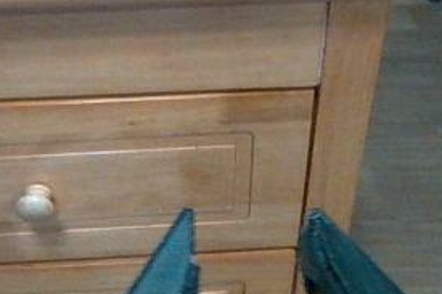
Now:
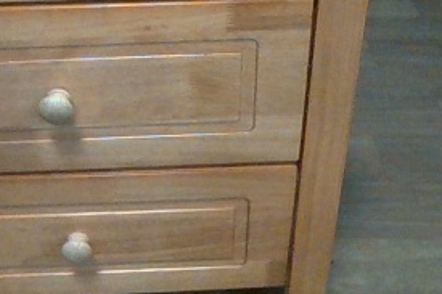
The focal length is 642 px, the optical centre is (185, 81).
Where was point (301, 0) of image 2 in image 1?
[301, 92]
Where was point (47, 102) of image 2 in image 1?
[23, 200]
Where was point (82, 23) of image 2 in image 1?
[61, 119]
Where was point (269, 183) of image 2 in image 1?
[265, 268]
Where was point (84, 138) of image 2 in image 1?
[67, 230]
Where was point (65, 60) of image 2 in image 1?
[43, 155]
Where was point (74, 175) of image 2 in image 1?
[58, 265]
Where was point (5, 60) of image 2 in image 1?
out of view
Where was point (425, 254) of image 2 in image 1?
out of view
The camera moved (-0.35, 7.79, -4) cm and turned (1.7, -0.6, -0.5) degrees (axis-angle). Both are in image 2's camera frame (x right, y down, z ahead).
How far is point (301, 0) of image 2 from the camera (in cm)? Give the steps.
Match in image 1: (301, 92)
Lens distortion: small
Corrected for the turn = (301, 92) rotated by (-1.7, 0.6, 0.5) degrees = (308, 112)
Parallax in y = 112 − 0 = 112 px
Pixels from centre = 112 − 81 = 31 px
Depth = (focal length × move down − pixels from centre × move ahead) / parallax = (642 × 7.79 − 31 × (-4)) / 112 = (5001.18 − (-124)) / 112 = 5125.18 / 112 = 45.8 cm
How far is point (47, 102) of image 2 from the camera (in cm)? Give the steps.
Match in image 1: (23, 200)
Lens distortion: small
Corrected for the turn = (23, 200) rotated by (-1.7, 0.6, 0.5) degrees = (28, 218)
Parallax in y = 218 − 102 = 116 px
Pixels from centre = 218 − 81 = 137 px
Depth = (focal length × move down − pixels from centre × move ahead) / parallax = (642 × 7.79 − 137 × (-4)) / 116 = (5001.18 − (-548)) / 116 = 5549.18 / 116 = 47.8 cm
